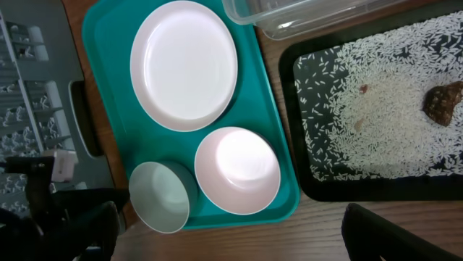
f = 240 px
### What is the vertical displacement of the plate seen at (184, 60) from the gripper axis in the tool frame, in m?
up: 0.02

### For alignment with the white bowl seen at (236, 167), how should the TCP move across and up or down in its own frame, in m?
right: 0.01; down: 0.13

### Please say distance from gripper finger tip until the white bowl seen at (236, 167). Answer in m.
0.26

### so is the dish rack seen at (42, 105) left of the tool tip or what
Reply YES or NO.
YES.

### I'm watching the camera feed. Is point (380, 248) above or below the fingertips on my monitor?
Below.

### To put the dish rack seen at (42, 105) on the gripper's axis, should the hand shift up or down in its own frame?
down

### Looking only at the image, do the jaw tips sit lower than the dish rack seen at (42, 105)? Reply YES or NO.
YES.

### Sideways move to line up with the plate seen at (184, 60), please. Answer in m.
left: 0.07

